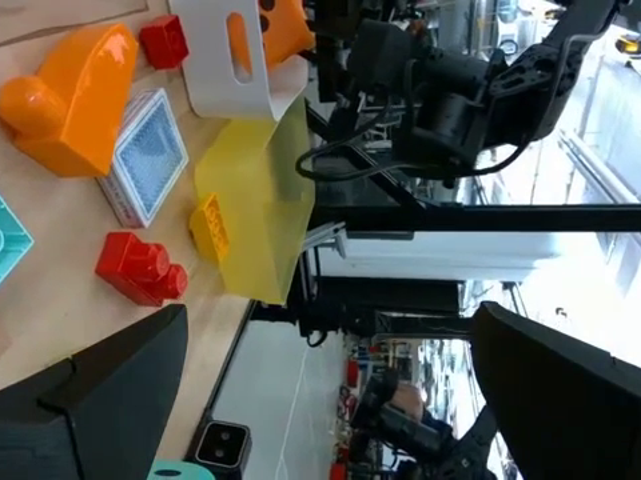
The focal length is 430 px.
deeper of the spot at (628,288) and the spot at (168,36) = the spot at (628,288)
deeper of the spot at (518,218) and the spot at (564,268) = the spot at (564,268)
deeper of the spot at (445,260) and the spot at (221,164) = the spot at (445,260)
